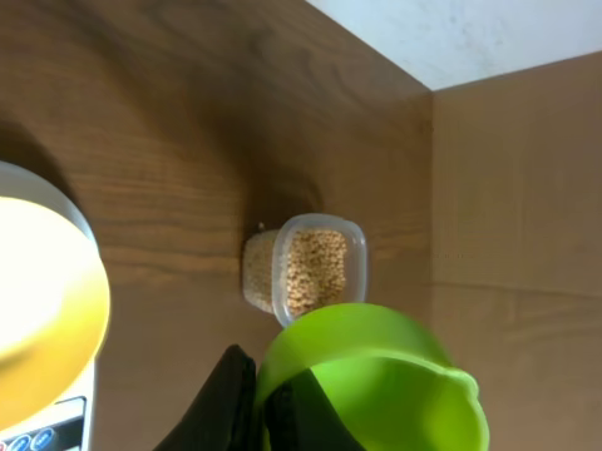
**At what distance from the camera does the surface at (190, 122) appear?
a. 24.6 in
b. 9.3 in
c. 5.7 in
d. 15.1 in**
d. 15.1 in

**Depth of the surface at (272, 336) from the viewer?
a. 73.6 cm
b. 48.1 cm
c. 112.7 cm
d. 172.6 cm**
b. 48.1 cm

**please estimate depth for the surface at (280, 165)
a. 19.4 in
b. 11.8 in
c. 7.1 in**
a. 19.4 in

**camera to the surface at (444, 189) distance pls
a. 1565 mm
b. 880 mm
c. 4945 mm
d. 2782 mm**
b. 880 mm

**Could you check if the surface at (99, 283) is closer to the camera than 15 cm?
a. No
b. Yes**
a. No

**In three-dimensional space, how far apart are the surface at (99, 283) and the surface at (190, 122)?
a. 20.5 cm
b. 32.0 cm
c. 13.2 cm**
a. 20.5 cm

